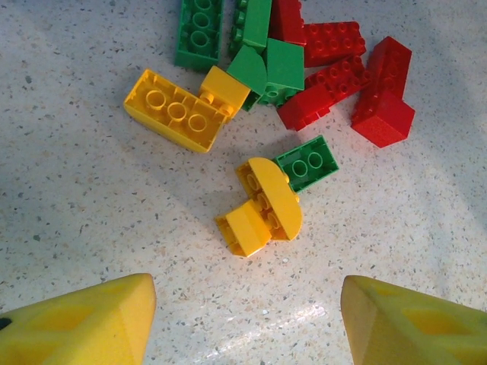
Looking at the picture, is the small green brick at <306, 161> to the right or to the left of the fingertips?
right
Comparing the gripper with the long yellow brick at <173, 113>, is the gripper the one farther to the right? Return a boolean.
true
